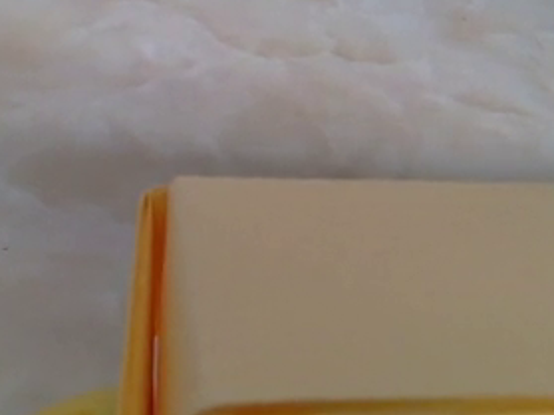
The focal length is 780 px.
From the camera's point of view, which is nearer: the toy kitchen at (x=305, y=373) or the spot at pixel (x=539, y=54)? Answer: No toy kitchen in view, so I can't say.
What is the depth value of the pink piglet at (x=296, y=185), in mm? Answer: I can't answer that: there isn't a pink piglet in the photo.
